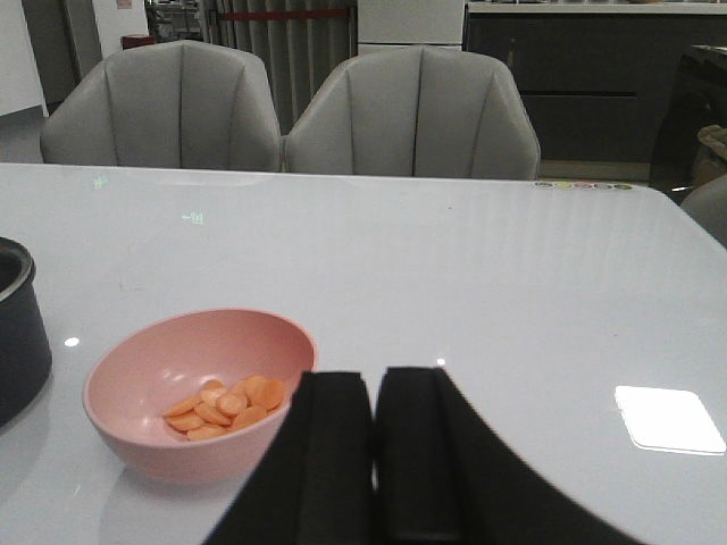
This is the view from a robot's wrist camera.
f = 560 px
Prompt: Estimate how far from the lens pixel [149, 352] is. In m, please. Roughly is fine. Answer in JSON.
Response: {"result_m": 0.37}

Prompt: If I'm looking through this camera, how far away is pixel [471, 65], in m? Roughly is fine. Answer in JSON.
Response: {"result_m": 1.11}

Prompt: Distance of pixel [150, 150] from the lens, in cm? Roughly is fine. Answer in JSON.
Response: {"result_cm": 121}

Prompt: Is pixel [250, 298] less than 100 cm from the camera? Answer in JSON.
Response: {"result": true}

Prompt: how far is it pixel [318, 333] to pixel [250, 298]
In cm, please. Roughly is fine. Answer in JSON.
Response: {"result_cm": 9}

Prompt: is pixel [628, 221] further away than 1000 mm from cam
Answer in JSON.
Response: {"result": false}

